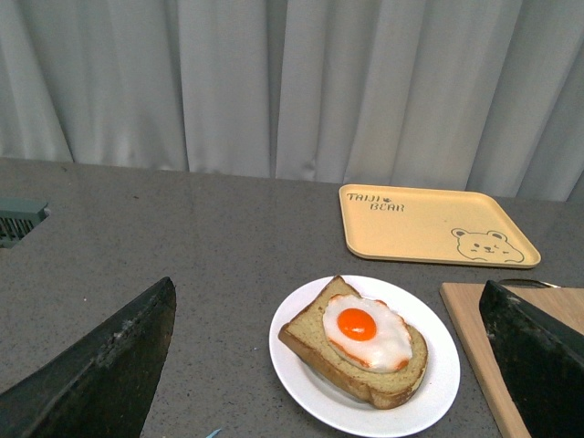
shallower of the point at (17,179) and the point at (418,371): the point at (418,371)
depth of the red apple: not in this picture
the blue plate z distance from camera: can't see any blue plate
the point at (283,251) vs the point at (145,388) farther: the point at (283,251)
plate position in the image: (301,384)
